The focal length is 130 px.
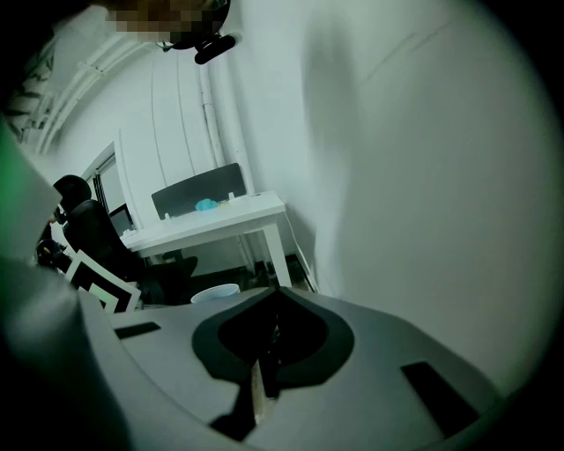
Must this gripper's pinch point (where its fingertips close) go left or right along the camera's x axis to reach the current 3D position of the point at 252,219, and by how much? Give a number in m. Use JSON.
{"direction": "left", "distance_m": 0.091}

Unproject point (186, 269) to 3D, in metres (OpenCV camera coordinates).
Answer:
(-0.633, 0.312, 0.751)

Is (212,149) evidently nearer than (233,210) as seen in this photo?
No

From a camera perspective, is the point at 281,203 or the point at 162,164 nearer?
the point at 281,203

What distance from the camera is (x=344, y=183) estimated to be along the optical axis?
0.939 ft

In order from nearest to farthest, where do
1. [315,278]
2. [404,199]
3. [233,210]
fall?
[404,199] → [233,210] → [315,278]

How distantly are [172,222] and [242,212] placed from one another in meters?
0.615

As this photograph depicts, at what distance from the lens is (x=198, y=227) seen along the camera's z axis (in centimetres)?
41.1

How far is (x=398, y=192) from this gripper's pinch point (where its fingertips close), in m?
0.205

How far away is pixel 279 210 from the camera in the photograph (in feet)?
1.407

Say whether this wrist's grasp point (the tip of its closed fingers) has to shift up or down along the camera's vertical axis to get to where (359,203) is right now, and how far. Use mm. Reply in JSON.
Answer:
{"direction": "up", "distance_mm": 93}

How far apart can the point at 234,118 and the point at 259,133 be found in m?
0.222

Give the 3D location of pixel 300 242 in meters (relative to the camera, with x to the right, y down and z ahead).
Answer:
(0.140, 0.141, 0.950)

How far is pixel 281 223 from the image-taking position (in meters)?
1.211

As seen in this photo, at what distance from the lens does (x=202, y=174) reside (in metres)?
0.853

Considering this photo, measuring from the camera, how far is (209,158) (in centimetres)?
86.8

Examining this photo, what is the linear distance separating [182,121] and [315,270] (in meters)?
1.513

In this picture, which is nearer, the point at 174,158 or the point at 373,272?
the point at 373,272

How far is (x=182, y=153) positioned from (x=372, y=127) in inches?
50.38

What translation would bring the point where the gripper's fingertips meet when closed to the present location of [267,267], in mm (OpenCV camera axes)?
(-123, 354, 1081)

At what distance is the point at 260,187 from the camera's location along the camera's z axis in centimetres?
108.2

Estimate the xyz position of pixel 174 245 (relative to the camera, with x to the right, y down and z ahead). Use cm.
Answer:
(-41.6, 8.6, 43.6)

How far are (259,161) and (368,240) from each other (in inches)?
39.30

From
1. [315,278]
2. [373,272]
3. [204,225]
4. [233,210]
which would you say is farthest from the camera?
[315,278]

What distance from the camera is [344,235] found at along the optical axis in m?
0.354

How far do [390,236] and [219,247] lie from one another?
4.126 ft

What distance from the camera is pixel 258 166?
1.027 meters
